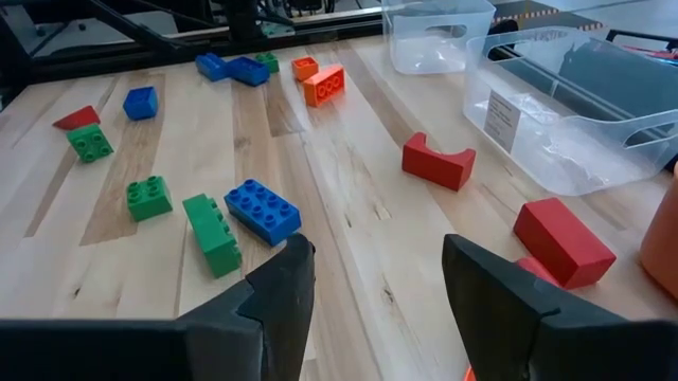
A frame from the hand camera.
ok so pixel (46, 116) and the red arch at pixel (439, 162), which one is further away from the camera in this shot
Answer in a sentence.
That would be pixel (46, 116).
Camera distance of the blue brick at pixel (261, 207)? Tell me briefly.
Estimated at 281 millimeters.
does the red brick at pixel (565, 242) sit closer to the lens than pixel (126, 207) does
yep
how far away is pixel (269, 329) from the camera in this shot
Tell me briefly.
About 67 millimeters from the camera.
How far away does pixel (227, 88) sit from the point where this was shot? Tell me briefly.
Somewhere near 510 millimeters.
